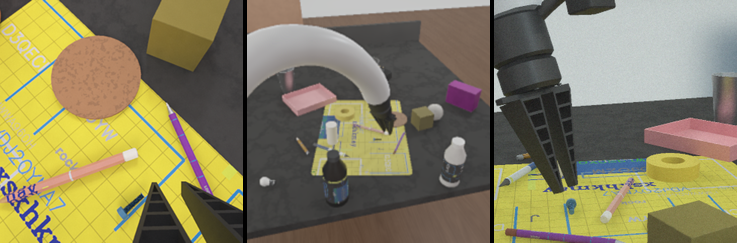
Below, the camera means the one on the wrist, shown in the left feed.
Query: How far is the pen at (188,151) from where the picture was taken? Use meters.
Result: 0.200 m
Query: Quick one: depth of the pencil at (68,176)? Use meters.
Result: 0.194 m
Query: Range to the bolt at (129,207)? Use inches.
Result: 7.4 in
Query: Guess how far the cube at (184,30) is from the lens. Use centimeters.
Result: 17.8 cm
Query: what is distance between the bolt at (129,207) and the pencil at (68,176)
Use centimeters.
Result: 6.1 cm
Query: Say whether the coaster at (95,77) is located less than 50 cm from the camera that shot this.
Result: Yes
